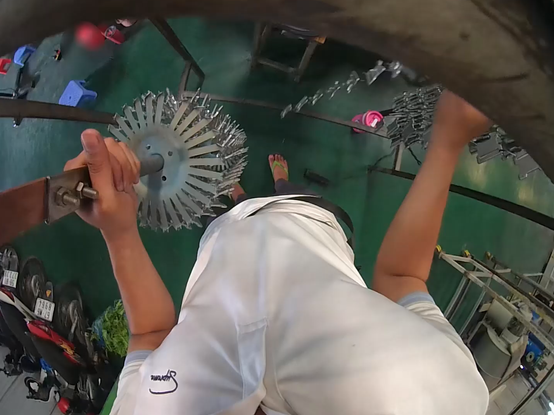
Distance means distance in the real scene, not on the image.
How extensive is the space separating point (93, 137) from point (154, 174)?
194mm

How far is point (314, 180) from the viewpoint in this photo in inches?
58.61

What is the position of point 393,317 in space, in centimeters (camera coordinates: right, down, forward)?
(10.0, 9.3, 16.9)

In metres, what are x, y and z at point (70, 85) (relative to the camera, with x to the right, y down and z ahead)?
(-1.407, -0.851, 1.007)

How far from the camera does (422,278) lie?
30.5cm

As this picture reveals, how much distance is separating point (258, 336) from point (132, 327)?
0.809 feet

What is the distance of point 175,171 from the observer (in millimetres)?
325

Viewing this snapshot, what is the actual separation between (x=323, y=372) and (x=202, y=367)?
10.2 cm

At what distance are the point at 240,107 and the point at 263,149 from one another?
0.945 feet

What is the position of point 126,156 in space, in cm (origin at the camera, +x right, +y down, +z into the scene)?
(-14.2, -4.9, 19.0)

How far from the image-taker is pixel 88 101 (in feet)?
3.647

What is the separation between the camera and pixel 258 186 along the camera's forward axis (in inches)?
56.18

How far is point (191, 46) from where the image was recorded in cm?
165.3

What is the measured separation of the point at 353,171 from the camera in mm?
1536

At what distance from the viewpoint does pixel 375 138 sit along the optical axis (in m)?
1.481

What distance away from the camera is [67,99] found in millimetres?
1007
